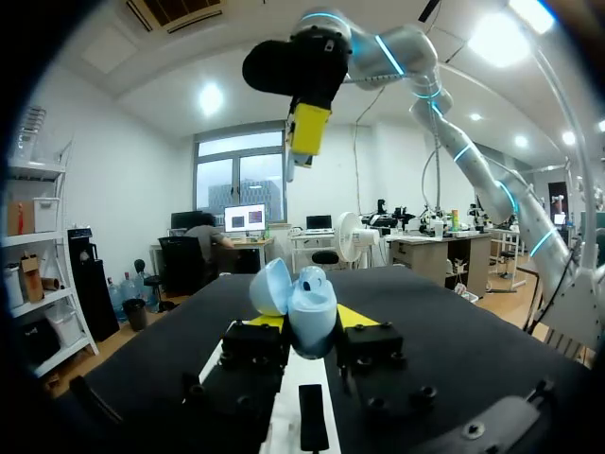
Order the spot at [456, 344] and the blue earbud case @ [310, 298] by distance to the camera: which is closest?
The blue earbud case @ [310, 298]
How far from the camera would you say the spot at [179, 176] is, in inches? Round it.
About 103in
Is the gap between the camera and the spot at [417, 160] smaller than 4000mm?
Yes
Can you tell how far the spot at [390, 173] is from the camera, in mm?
About 2643mm
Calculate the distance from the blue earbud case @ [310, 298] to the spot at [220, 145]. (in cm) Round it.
About 348cm
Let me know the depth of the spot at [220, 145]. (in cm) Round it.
About 287cm
